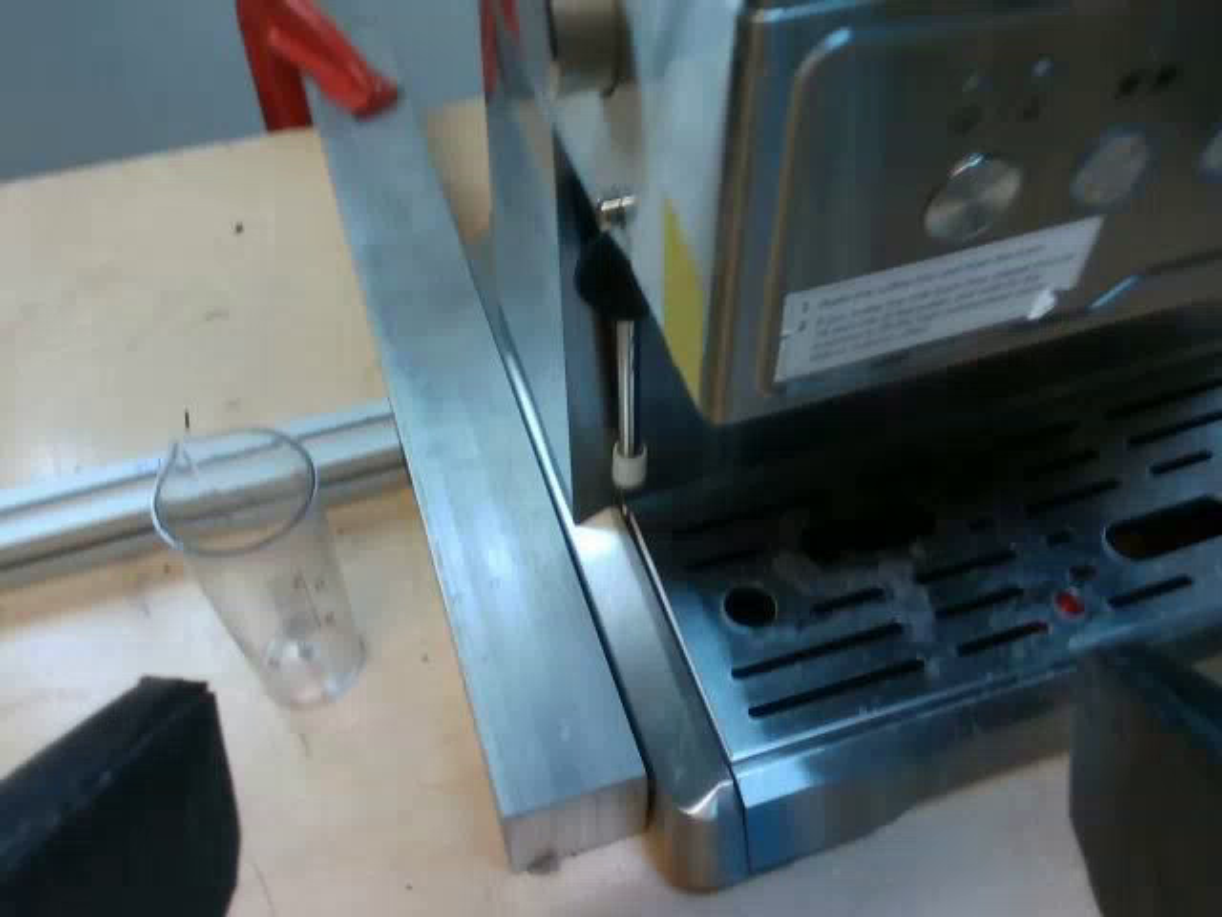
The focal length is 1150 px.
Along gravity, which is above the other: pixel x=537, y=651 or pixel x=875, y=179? Pixel x=875, y=179
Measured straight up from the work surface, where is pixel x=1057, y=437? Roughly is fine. 5 cm
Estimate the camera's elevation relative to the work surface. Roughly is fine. 42 cm
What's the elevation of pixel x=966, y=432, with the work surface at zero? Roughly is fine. 6 cm
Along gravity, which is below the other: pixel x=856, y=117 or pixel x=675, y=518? Pixel x=675, y=518
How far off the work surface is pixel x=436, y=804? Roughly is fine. 0 cm
